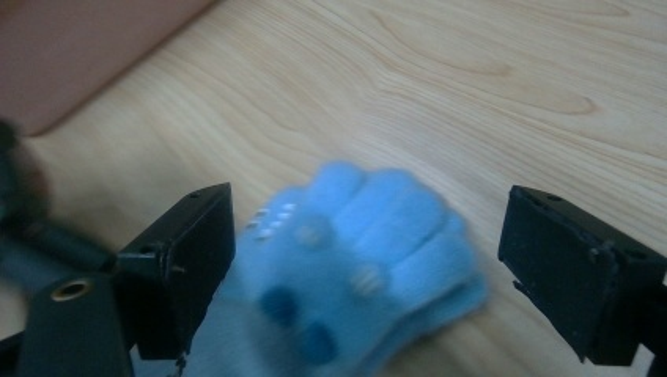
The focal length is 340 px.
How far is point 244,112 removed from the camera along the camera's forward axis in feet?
0.673

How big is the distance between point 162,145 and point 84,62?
9.0 cm

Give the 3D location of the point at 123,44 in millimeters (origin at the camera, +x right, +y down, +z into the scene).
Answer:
(-149, -102, 241)

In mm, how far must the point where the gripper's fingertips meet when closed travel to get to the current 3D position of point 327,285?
30

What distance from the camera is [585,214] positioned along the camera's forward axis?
76 mm

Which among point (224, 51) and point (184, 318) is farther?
point (224, 51)

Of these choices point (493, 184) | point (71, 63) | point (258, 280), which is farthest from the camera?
point (71, 63)

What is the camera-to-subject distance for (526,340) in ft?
0.388

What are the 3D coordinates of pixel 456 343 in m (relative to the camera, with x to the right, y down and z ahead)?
(0.045, 0.056, 0.123)

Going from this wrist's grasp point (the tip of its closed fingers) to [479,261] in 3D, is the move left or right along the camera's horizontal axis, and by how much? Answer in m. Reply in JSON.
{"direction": "right", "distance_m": 0.049}

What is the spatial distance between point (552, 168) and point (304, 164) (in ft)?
0.370

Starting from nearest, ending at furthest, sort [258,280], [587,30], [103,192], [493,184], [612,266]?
[612,266], [258,280], [493,184], [587,30], [103,192]

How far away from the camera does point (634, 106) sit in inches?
5.87

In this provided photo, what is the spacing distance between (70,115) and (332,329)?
25.5 centimetres

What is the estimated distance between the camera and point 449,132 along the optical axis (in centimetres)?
16.5

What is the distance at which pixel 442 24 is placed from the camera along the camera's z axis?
0.201 metres

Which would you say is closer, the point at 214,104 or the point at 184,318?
the point at 184,318

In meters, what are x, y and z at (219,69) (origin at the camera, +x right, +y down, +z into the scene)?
(-0.077, -0.080, 0.231)

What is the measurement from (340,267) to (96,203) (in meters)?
0.162

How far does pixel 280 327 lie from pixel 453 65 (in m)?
0.157

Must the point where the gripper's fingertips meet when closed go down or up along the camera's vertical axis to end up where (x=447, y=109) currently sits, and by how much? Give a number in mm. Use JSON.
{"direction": "up", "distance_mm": 46}

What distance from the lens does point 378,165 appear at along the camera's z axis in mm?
166

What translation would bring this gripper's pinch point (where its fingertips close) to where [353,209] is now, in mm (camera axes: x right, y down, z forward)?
(0, 3, 31)

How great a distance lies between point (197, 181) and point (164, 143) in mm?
43

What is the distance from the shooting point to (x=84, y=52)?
0.227m

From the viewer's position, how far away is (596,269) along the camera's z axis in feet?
0.214

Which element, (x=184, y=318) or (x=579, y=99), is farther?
(x=579, y=99)
